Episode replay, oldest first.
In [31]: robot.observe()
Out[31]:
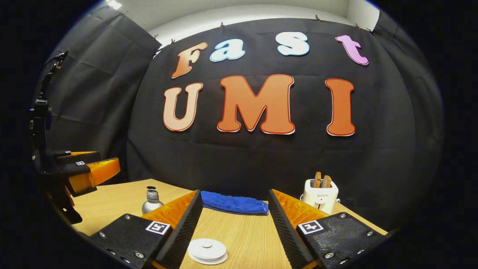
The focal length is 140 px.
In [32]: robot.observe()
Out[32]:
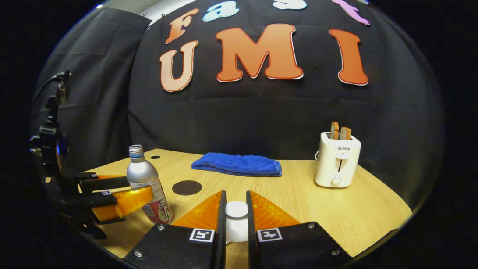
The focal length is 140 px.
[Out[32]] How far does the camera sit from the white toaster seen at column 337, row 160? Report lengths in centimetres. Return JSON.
{"result_cm": 30.6}

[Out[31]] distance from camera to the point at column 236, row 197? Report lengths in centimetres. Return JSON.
{"result_cm": 66.0}

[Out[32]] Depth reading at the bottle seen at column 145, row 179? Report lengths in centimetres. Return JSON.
{"result_cm": 18.4}

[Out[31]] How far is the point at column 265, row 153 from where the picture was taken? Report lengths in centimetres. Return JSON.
{"result_cm": 62.8}

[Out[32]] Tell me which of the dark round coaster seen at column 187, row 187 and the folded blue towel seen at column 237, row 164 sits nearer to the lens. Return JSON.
{"result": "dark round coaster"}

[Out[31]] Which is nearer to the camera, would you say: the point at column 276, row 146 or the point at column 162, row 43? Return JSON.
{"result": "point at column 276, row 146"}

